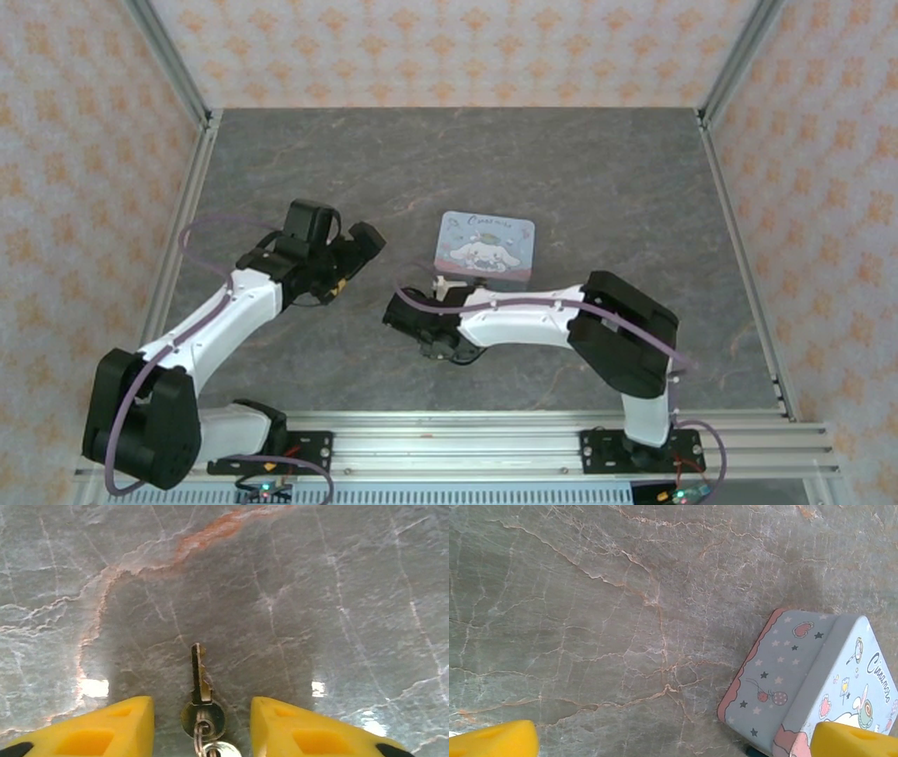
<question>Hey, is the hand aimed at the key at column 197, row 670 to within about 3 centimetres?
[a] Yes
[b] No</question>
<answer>[a] Yes</answer>
